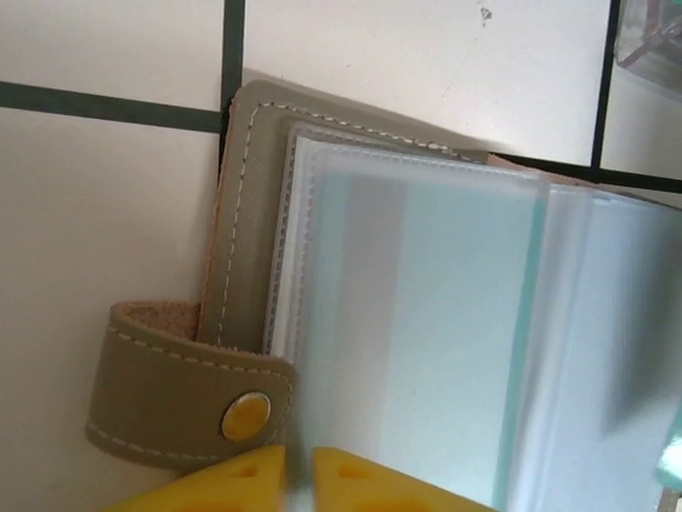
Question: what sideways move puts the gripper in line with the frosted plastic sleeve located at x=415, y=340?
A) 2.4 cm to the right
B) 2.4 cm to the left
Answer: A) 2.4 cm to the right

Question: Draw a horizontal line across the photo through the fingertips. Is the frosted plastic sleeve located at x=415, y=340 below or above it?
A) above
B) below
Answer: A) above

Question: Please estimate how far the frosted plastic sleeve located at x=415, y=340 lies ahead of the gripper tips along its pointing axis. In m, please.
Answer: 0.016 m.

